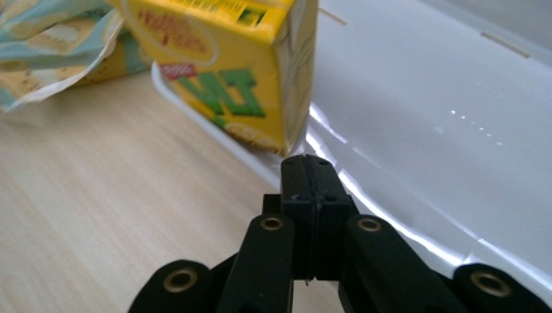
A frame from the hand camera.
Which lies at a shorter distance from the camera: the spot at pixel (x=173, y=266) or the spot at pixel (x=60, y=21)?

The spot at pixel (x=173, y=266) is closer.

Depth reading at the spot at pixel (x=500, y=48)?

Depth: 19.9cm.

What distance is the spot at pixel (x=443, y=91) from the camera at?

18.9cm, roughly.

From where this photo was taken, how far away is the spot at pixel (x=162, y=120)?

Depth: 19.8cm.

